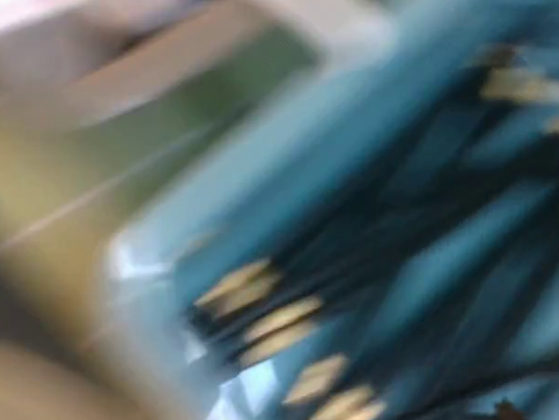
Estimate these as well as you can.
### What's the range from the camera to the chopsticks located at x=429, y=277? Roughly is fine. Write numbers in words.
thirty-six centimetres

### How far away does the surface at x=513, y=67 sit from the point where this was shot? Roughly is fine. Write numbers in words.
thirty-nine centimetres

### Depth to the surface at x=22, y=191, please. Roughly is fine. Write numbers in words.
thirty-three centimetres

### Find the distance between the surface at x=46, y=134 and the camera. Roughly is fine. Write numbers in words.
thirty-three centimetres

